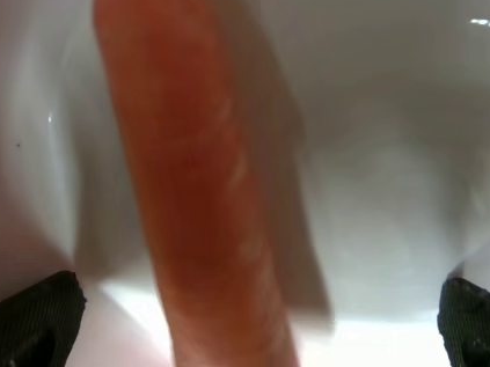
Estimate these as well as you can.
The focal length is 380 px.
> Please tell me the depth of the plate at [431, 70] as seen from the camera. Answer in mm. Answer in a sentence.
It's about 66 millimeters away.
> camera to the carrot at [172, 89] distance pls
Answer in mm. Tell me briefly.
Depth: 69 millimeters.
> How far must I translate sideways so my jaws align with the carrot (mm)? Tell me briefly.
From here, 16 millimeters left.
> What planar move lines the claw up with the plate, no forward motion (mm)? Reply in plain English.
31 millimeters right and 57 millimeters up in the end effector's frame.
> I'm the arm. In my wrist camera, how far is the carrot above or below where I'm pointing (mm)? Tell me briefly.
53 millimeters up in the tool frame.
